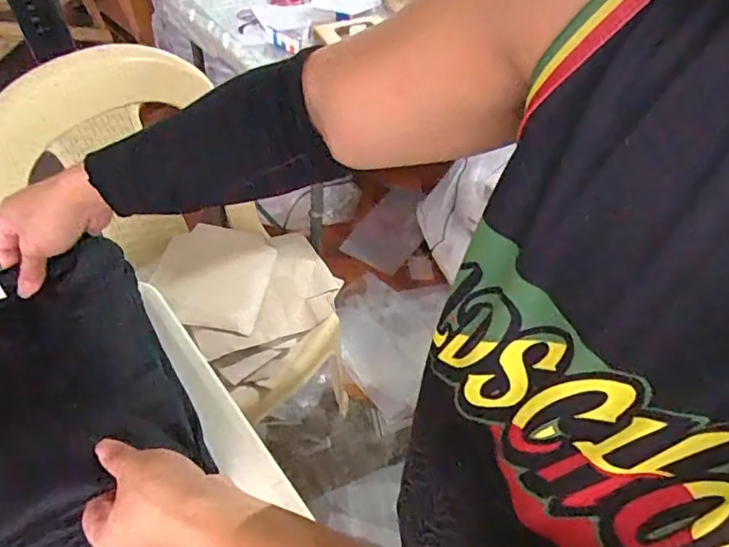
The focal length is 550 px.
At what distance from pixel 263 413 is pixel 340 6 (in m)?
0.846

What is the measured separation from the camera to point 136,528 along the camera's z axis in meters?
0.320

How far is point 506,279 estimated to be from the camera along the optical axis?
28.2 cm

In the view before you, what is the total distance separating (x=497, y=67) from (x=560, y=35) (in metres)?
0.045

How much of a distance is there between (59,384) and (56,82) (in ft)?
2.074

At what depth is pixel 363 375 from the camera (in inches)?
58.40

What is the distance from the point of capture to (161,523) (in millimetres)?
308

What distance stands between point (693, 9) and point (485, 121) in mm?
127

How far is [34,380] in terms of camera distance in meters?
0.431

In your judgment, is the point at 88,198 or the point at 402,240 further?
the point at 402,240

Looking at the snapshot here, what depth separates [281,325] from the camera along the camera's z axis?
3.191 feet

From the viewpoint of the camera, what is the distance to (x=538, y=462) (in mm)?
286

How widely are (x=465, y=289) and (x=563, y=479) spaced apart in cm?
11.2

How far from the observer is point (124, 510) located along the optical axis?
0.327 metres

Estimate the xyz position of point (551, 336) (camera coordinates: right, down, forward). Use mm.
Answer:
(86, 30, 263)

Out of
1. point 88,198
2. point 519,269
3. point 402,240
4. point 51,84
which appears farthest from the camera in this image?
point 402,240

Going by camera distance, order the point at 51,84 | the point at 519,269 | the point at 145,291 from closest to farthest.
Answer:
the point at 519,269
the point at 145,291
the point at 51,84

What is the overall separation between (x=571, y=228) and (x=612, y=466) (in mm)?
99

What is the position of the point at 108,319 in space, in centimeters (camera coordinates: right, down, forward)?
(-24.3, 4.4, 50.0)

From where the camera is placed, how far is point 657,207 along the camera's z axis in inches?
8.04

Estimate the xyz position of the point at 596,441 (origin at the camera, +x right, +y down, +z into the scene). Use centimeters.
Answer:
(9.9, 7.3, 24.5)

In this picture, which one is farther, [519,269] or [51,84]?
[51,84]

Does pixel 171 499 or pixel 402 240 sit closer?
pixel 171 499
